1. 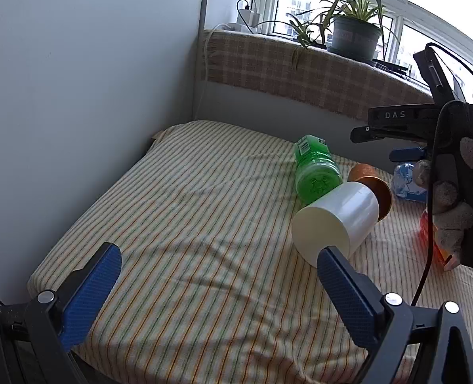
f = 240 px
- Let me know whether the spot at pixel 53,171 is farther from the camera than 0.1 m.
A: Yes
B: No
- A
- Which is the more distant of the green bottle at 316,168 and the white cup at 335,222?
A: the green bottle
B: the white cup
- A
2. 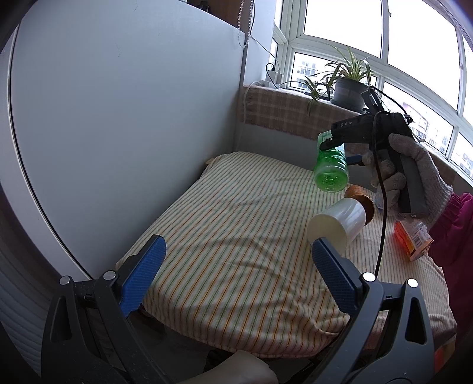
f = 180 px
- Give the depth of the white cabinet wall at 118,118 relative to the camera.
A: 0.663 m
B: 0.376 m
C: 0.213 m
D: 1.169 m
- C
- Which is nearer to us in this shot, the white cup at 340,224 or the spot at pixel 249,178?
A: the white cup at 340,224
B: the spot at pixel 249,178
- A
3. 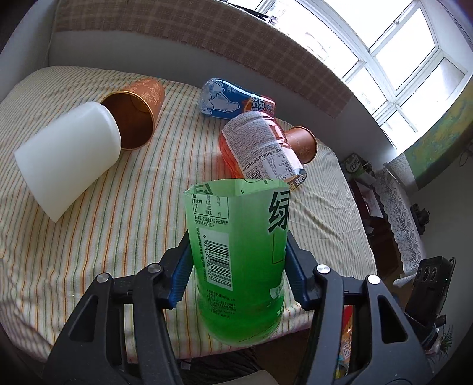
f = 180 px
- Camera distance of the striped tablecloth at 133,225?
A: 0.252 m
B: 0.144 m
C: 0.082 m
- B
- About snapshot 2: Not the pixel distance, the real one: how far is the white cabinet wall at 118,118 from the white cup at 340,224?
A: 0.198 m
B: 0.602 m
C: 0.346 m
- C
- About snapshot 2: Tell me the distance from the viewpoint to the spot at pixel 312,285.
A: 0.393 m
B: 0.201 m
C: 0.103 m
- B
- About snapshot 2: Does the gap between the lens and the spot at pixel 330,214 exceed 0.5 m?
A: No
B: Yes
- A
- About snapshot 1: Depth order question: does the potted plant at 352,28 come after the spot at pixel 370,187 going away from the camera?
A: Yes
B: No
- A
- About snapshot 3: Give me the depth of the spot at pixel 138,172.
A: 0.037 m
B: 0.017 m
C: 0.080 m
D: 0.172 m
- D
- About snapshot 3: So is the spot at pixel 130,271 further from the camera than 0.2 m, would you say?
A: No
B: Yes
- A
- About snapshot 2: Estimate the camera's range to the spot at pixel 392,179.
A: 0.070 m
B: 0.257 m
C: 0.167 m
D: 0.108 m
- C
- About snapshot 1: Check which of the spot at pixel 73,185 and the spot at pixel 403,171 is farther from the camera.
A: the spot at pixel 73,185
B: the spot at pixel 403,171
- B
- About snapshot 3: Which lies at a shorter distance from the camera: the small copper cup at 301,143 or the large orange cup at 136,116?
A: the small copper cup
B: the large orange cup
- B
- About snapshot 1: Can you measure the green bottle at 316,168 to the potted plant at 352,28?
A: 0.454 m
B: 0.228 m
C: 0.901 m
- A
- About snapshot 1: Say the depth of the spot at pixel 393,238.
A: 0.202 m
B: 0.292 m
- B
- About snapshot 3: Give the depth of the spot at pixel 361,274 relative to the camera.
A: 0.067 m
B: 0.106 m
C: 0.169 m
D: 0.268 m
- D
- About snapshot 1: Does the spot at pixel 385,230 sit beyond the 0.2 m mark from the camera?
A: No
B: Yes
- B
